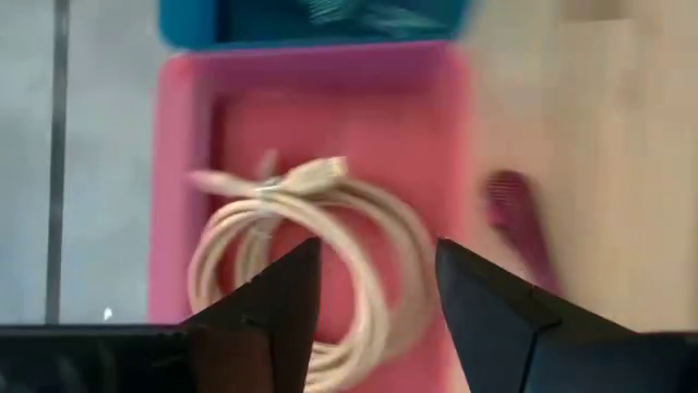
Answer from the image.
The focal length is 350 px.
Which one is deeper in the image, pixel (305,109) or pixel (98,102)?
pixel (98,102)
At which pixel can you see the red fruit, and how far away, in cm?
not in this picture
